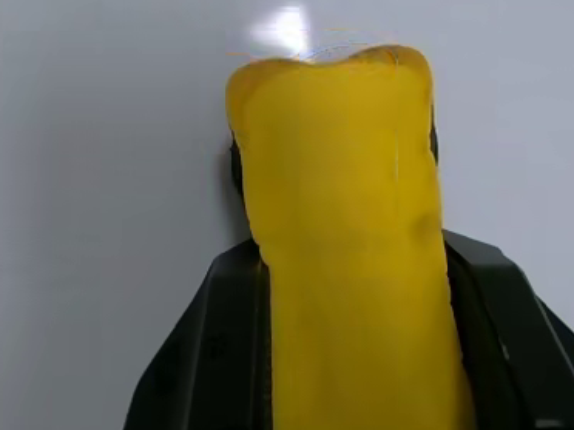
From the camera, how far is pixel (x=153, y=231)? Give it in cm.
~10.8 cm
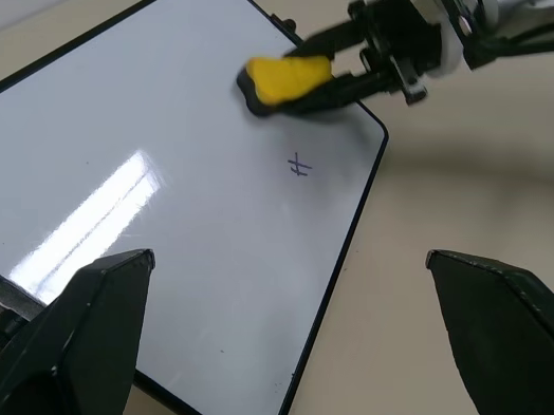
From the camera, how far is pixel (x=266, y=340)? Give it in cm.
~20.5 cm
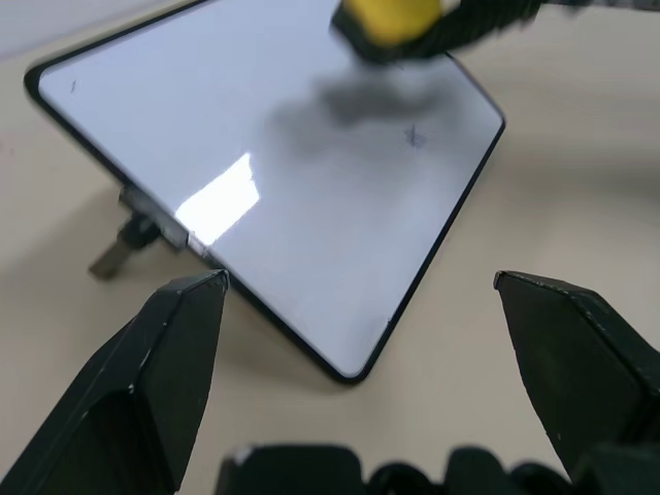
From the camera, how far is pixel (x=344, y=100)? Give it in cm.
~24.8 cm
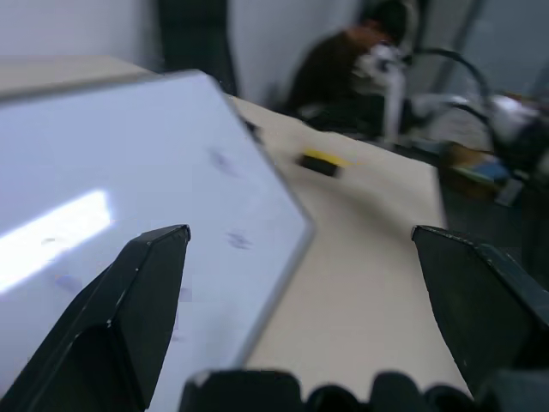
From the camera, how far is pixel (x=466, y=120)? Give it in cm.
~38.2 cm
